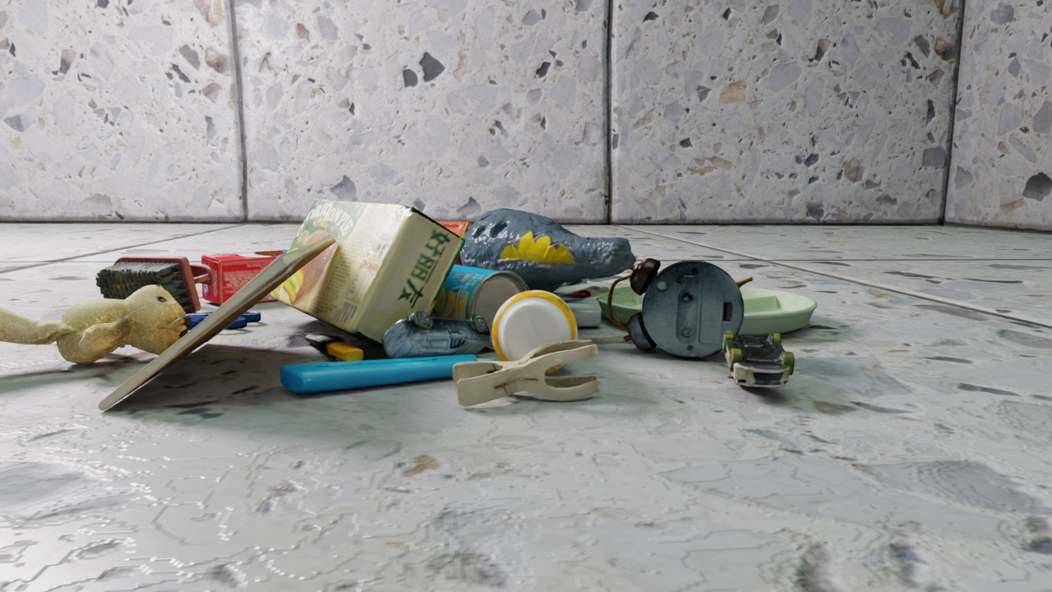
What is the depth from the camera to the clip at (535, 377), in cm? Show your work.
Opposite edges: (455, 386), (597, 379)
Actual span across the line of sight ≈ 9.6 cm
Span in pixels = √((597 − 455)² + (386 − 379)²) = 142 px
Focal length ≈ 750 px
Depth = focal length × actual span ÷ span in pixels = 750 × 9.6 ÷ 142 = 50.7 cm
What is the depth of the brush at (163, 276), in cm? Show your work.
Opposite edges: (95, 279), (199, 297)
Actual span across the line of sight ≈ 12.0 cm
Span in pixels = √((199 − 95)² + (297 − 279)²) = 106 px
Depth = focal length × actual span ÷ span in pixels = 750 × 12.0 ÷ 106 = 84.9 cm
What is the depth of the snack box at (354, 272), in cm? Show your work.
Opposite edges: (293, 239), (434, 305)
Actual span across the line of sight ≈ 14.4 cm
Span in pixels = √((434 − 293)² + (305 − 239)²) = 156 px
Depth = focal length × actual span ÷ span in pixels = 750 × 14.4 ÷ 156 = 69.2 cm
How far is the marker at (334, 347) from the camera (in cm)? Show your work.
Opposite edges: (306, 334), (361, 360)
Actual span across the line of sight ≈ 5.1 cm
Span in pixels = √((361 − 306)² + (360 − 334)²) = 61 px
Depth = focal length × actual span ÷ span in pixels = 750 × 5.1 ÷ 61 = 62.7 cm
